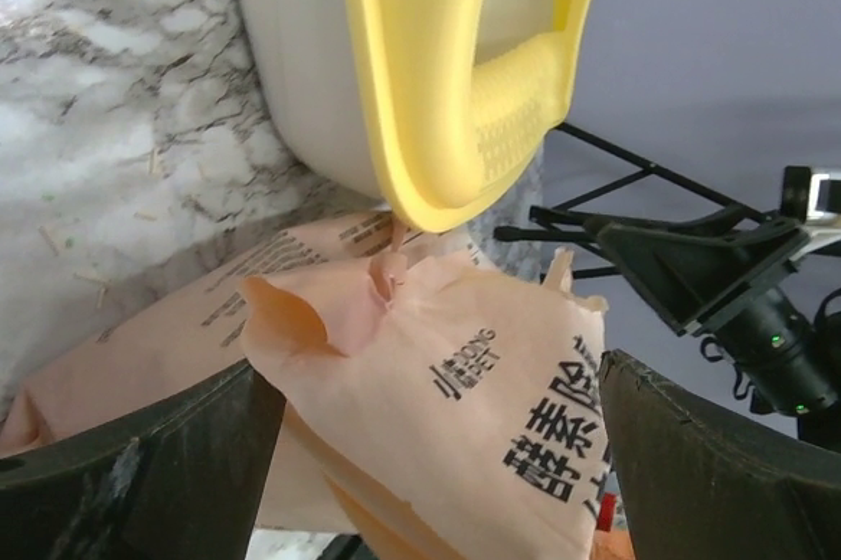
(1) How far does the hand have to reach forward to get level with the litter box @ 431,81? No need to be exact. Tell me briefly.
Solution: The gripper's remaining advance to be level with the litter box @ 431,81 is 12 cm.
